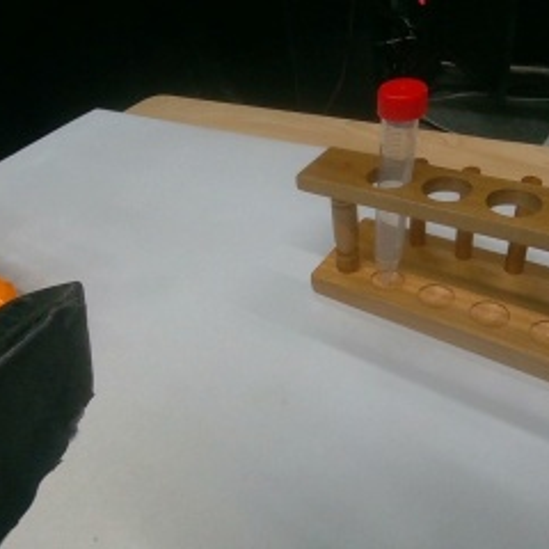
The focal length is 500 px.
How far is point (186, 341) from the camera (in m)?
0.30
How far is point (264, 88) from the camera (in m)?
1.64
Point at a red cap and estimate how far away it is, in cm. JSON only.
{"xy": [403, 92], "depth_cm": 20.9}
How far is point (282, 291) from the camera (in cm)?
32.2
